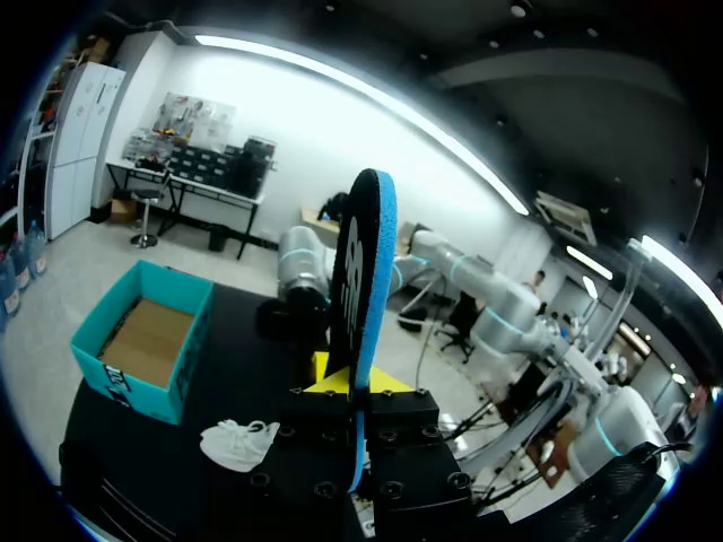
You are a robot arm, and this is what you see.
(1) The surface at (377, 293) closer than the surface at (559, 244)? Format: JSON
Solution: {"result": true}
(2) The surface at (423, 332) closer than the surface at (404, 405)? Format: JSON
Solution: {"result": false}
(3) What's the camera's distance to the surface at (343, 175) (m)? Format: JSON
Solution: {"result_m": 2.98}
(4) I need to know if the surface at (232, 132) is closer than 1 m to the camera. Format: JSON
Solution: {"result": false}
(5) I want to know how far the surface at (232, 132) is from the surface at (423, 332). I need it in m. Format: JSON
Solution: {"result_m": 3.64}
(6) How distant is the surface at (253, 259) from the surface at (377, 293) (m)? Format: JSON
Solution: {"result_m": 3.10}
